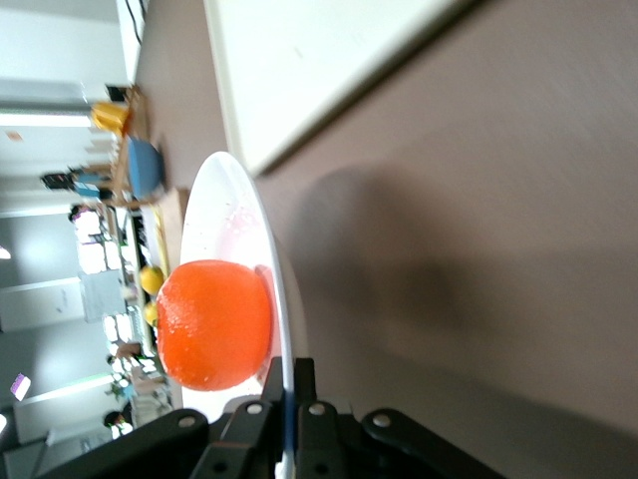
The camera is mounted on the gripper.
Set the gripper width for the orange located at [213, 304]: how wide is it?
5.6 cm.
How much distance separates the camera from the orange located at [213, 304]?
19.1 cm.
